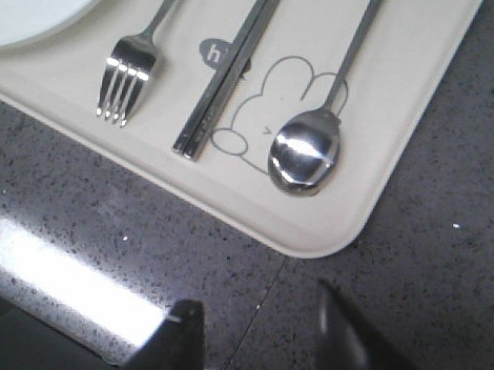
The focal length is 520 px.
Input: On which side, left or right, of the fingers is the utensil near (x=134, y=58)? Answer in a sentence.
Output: From the hand's current position, the utensil near (x=134, y=58) is to the left.
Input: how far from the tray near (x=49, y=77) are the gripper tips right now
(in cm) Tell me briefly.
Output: Distance from the fingertips to the tray: 23.4 cm.
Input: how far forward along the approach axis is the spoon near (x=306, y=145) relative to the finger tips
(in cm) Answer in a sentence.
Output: Measured along the approach axis, the fingertips are short of the spoon near (x=306, y=145) by 16.9 cm.
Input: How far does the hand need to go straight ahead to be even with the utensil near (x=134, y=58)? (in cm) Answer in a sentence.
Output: Measured along the approach axis, the fingertips are short of the utensil near (x=134, y=58) by 18.9 cm.
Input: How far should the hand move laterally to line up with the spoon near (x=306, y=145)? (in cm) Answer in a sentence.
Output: Measured left/right from the fingertips, the spoon near (x=306, y=145) sits 2.4 cm right.
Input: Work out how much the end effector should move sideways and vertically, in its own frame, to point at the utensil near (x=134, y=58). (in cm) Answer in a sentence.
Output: To line the gripper up with the utensil near (x=134, y=58) in its own frame, it should move 6.9 cm left and 4.1 cm up.
